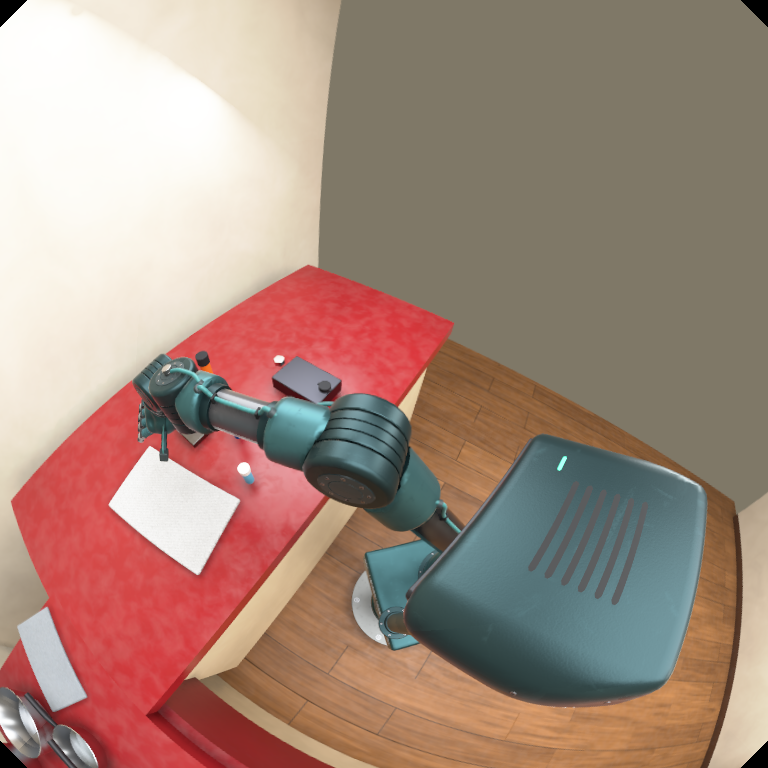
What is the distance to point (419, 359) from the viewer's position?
1.111 m

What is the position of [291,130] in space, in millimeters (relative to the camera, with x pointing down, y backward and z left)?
(-1179, -1093, 430)

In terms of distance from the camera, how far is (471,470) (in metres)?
1.881

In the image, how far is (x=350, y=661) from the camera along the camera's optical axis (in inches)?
41.90

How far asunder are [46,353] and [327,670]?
1714mm

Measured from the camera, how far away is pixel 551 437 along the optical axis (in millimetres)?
174

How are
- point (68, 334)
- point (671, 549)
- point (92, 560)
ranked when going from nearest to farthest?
point (671, 549) → point (92, 560) → point (68, 334)

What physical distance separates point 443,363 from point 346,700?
236.9 cm

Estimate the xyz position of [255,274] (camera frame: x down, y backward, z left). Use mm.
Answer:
(-553, -1439, 648)

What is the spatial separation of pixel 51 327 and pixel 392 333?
4.145 feet

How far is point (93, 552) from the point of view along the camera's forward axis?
0.478m

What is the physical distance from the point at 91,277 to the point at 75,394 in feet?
1.446

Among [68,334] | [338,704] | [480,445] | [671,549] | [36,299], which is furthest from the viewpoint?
[480,445]

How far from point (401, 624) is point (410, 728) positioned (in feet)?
3.961

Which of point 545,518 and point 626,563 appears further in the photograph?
point 545,518

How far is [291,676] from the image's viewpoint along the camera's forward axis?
0.965 metres

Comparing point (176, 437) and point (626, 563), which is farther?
point (176, 437)

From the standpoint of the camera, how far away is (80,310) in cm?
69.6

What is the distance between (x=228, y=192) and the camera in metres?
1.034

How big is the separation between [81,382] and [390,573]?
4.095ft

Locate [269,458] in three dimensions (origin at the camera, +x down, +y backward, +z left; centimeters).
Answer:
(8.8, -35.0, 13.5)

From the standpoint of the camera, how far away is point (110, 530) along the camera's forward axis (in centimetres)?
53.5

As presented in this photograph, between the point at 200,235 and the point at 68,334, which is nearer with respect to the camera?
the point at 68,334
